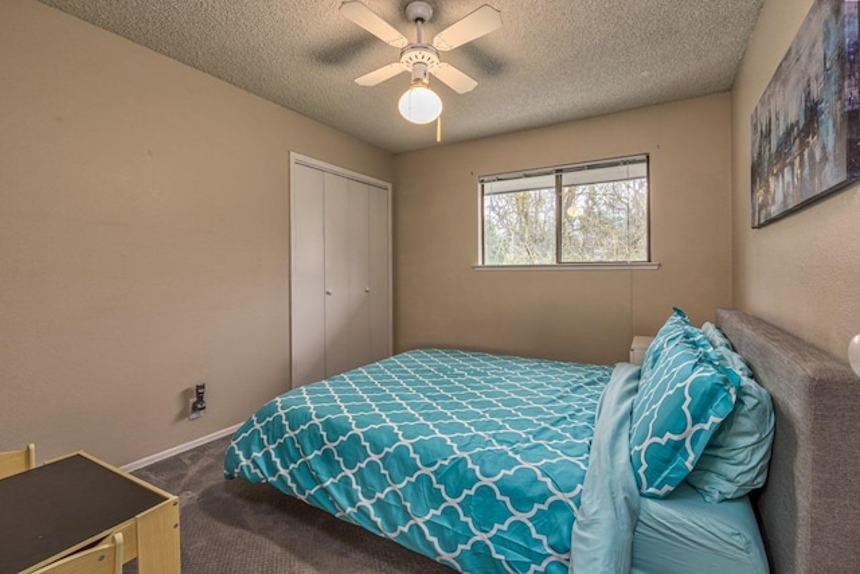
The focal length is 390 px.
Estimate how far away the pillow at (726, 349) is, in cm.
150.0
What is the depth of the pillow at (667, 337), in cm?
189.2
